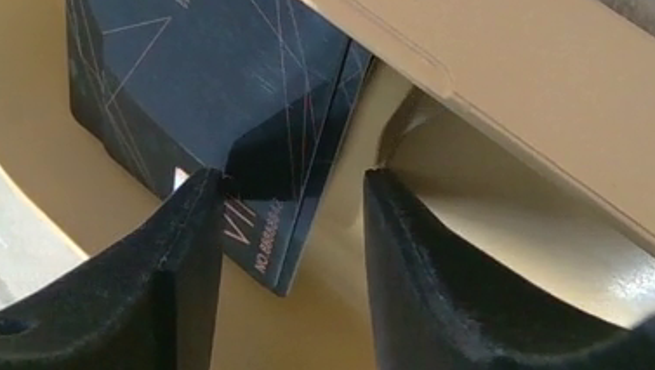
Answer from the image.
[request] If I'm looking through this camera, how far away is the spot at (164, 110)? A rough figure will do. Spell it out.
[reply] One hundred fifty-two millimetres.
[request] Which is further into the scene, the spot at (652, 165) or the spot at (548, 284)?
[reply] The spot at (548, 284).
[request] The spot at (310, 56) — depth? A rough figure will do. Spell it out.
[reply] One hundred twenty millimetres.
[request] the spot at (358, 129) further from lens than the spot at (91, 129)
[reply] No.
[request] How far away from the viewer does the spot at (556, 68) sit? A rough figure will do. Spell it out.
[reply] Ninety-two millimetres.
